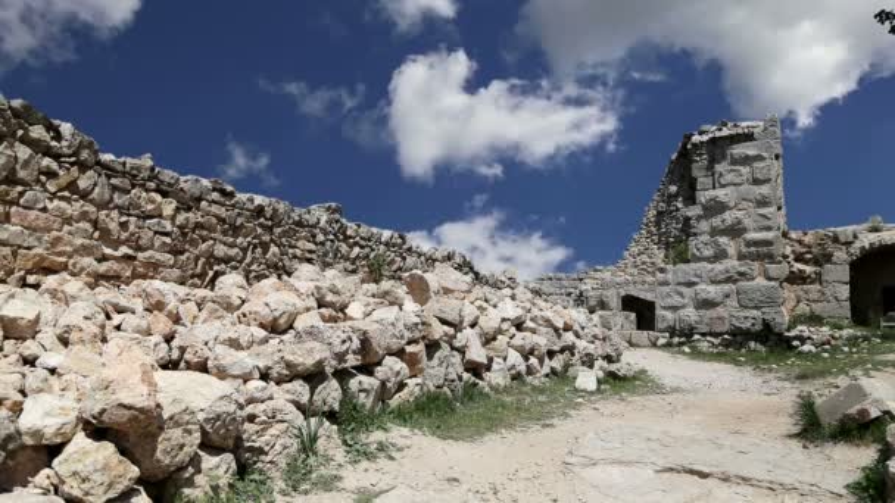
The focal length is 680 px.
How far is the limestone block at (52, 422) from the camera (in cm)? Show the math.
Endpoints: (17, 419), (79, 419)
Real span ≈ 30.0 cm
Apparent span = 79 − 17 = 62 px
Distance = focal length × real span / apparent span = 680 × 30.0 / 62 = 329.0 cm
